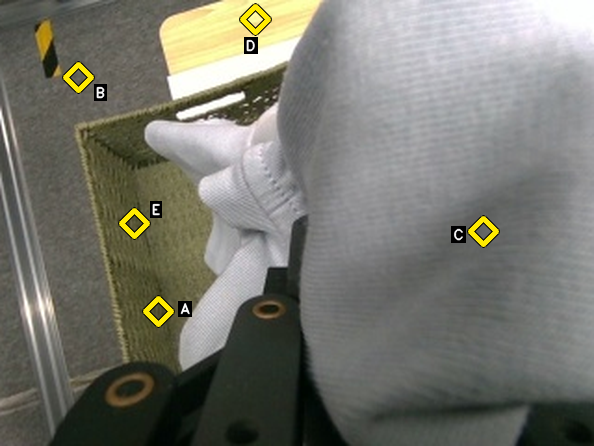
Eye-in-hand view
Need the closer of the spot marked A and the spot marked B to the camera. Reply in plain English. The spot marked A is the nearer one.
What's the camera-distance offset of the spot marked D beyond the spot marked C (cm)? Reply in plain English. Depth difference is 48.2 centimetres.
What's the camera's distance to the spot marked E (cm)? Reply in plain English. I'd estimate 46.3 centimetres.
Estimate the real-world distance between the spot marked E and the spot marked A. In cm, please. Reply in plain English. About 10.2 centimetres, straight-line.
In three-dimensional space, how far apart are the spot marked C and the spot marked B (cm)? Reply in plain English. Around 139.8 centimetres, point to point.
